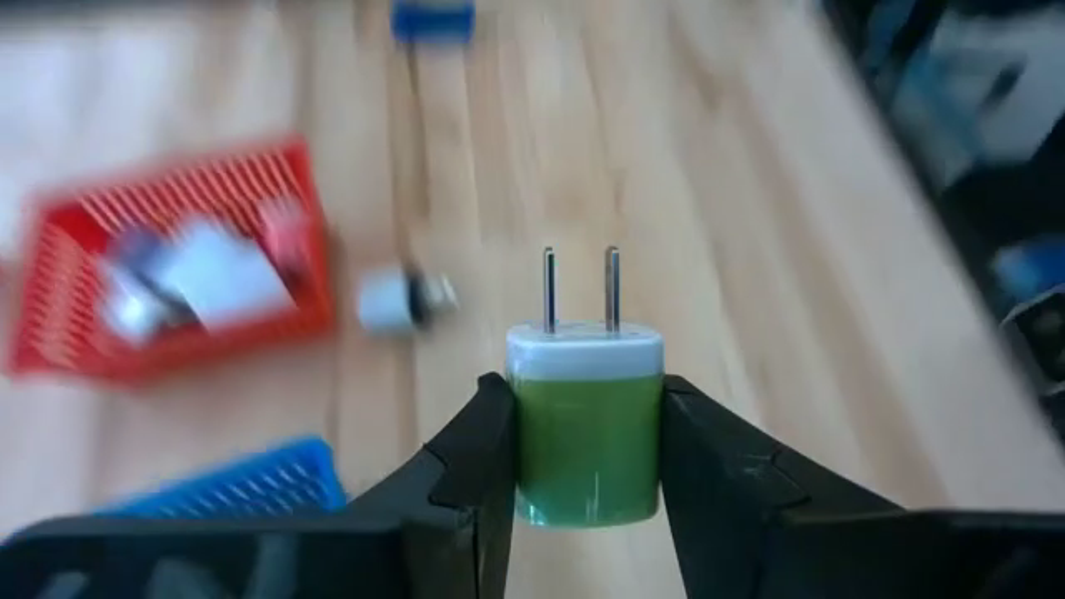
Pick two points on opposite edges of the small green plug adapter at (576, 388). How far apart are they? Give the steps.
True span ≈ 2.5 cm
Endpoints: (513, 388), (661, 388)
Apparent span = 661 - 513 = 148 px
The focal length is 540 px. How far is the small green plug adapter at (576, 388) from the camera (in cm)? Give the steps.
Depth = focal length × true span / apparent span = 540 × 2.5 / 148 = 9.1 cm
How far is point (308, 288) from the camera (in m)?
0.29
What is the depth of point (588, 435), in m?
0.09
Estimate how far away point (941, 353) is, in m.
0.28
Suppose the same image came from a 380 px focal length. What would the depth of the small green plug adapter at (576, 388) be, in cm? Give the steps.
Depth = focal length × true span / apparent span = 380 × 2.5 / 148 = 6.4 cm
